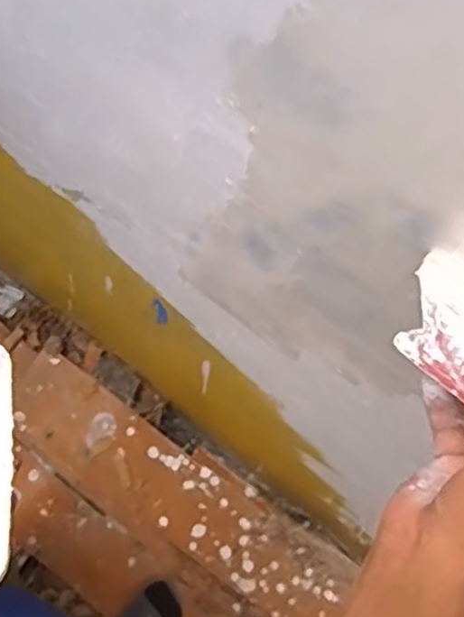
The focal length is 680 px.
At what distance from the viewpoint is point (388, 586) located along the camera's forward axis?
0.332 meters

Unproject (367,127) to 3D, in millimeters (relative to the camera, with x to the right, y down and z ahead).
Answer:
(68, -95, 379)

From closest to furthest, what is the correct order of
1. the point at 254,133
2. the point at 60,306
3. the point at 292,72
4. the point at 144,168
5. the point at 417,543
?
the point at 417,543 → the point at 292,72 → the point at 254,133 → the point at 144,168 → the point at 60,306

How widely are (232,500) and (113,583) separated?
30.5 cm

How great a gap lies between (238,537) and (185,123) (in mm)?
1107

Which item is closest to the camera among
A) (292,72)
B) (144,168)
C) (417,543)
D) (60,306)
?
(417,543)

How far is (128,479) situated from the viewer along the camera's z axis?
137.1cm

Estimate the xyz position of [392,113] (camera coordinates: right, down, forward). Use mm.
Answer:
(77, -97, 362)

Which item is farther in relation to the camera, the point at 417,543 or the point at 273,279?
the point at 273,279

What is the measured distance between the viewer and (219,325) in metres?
0.808

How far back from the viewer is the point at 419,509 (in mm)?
343

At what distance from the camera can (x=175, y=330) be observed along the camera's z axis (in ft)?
3.630

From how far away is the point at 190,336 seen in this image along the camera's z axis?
3.583 feet

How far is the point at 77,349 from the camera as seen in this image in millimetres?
1413

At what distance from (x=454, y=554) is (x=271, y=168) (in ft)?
0.874

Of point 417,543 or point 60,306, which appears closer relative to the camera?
point 417,543

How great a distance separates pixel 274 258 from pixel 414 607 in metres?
0.310

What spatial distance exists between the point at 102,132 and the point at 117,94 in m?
0.075

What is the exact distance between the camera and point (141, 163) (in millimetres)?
589

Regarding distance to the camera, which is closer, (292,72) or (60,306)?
(292,72)

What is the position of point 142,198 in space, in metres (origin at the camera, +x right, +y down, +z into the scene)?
(-0.090, -0.105, 0.656)

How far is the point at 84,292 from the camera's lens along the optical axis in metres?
1.165

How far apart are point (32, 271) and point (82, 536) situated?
1.799ft
